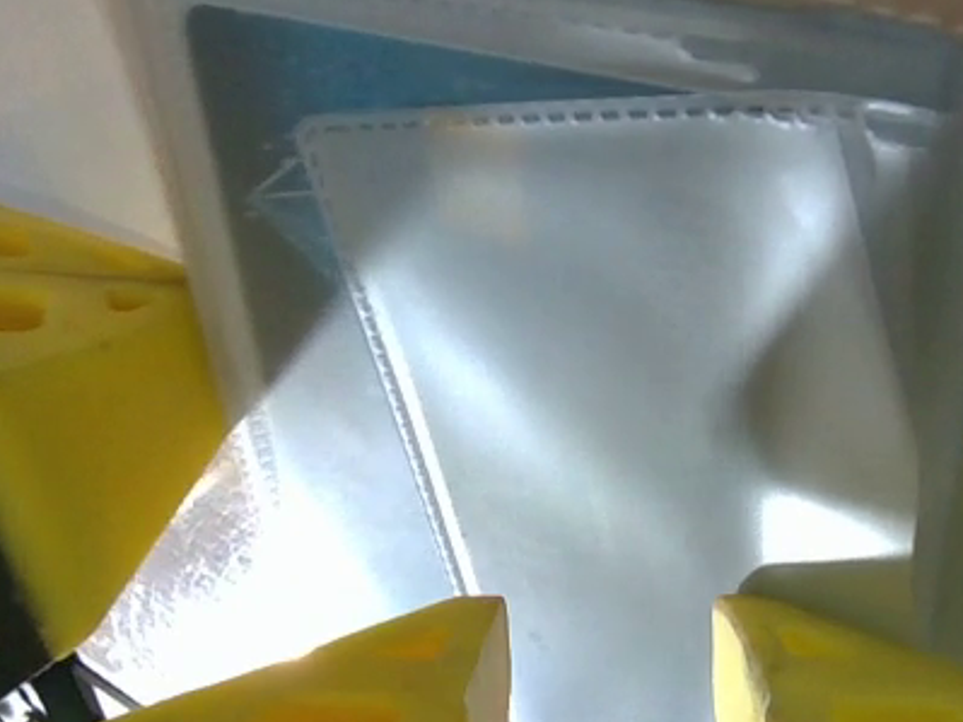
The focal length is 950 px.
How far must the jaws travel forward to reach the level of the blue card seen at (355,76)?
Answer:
1.9 cm.
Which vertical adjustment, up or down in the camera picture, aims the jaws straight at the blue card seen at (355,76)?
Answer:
Up.
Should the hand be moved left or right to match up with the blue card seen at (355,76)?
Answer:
Left.
